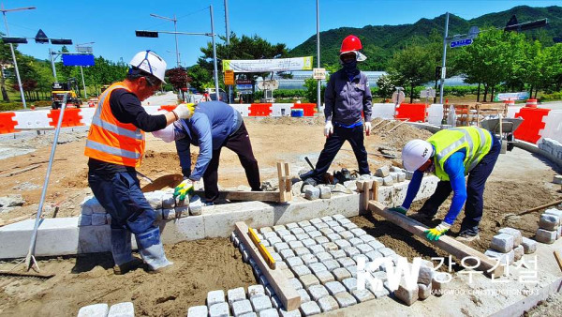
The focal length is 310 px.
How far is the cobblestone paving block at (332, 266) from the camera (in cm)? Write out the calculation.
Endpoints: (326, 269), (338, 263)
Actual size ≈ 11.8 cm
Size in the image = √((338 − 326)² + (269 − 263)²) = 13 px
Depth = focal length × actual size / size in the image = 310 × 11.8 / 13 = 281.4 cm
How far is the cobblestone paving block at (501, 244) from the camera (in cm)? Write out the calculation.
Endpoints: (490, 243), (513, 243)
Actual size ≈ 19.5 cm
Size in the image = 513 − 490 = 23 px
Depth = focal length × actual size / size in the image = 310 × 19.5 / 23 = 262.8 cm
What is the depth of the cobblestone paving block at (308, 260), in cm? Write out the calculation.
Endpoints: (303, 262), (316, 258)
Actual size ≈ 12.7 cm
Size in the image = √((316 − 303)² + (262 − 258)²) = 14 px
Depth = focal length × actual size / size in the image = 310 × 12.7 / 14 = 281.2 cm
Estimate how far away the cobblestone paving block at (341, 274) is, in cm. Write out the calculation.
Endpoints: (335, 279), (350, 273)
Actual size ≈ 13.2 cm
Size in the image = √((350 − 335)² + (279 − 273)²) = 16 px
Depth = focal length × actual size / size in the image = 310 × 13.2 / 16 = 255.8 cm
